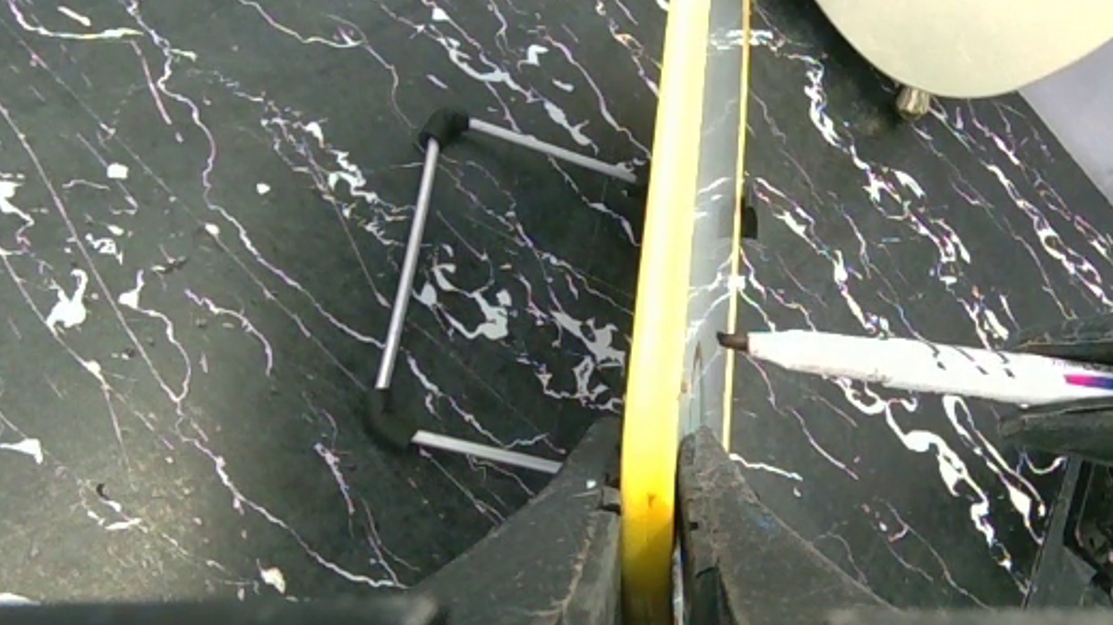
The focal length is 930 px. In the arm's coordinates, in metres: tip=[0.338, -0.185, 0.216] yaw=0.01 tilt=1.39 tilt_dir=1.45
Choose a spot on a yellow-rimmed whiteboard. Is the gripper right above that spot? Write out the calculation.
Yellow-rimmed whiteboard: at (679, 364)
Spot straight below the gripper: (301, 619)
Offset right in the image ~ -0.014 m (measured in the arm's xy plane; from this camera angle, the point appears right of the landing spot)
Offset up in the image ~ 0.000 m
Image right, in the arm's axes = (cos(yaw), sin(yaw)) = (cos(0.01), sin(0.01)) = (1.000, 0.010)
Image up, in the arm's axes = (-sin(yaw), cos(yaw)) = (-0.010, 1.000)
Move = offset right * image right + offset up * image up = -0.014 * (1.000, 0.010) + 0.000 * (-0.010, 1.000) = (-0.014, 0.000) m
Goal = tip + move = (0.338, -0.185) + (-0.014, 0.000) = (0.324, -0.185) m
Length of the move = sqrt((-0.014)**2 + 0.000**2) = 0.014 m
Lined up (within 0.02 m)? 0.014 < 0.02, so yes
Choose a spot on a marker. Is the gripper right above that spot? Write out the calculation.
Marker: at (1026, 379)
Spot straight below the gripper: (301, 619)
Offset right in the image ~ 0.077 m
Offset up in the image ~ 0.023 m
Image right, in the arm's axes = (cos(yaw), sin(yaw)) = (cos(0.01), sin(0.01)) = (1.000, 0.010)
Image up, in the arm's axes = (-sin(yaw), cos(yaw)) = (-0.010, 1.000)
Move = offset right * image right + offset up * image up = 0.077 * (1.000, 0.010) + 0.023 * (-0.010, 1.000) = (0.077, 0.024) m
Goal = tip + move = (0.338, -0.185) + (0.077, 0.024) = (0.415, -0.161) m
Length of the move = sqrt(0.077**2 + 0.024**2) = 0.081 m
Lined up (within 0.02 m)? 0.081 >= 0.02, so no
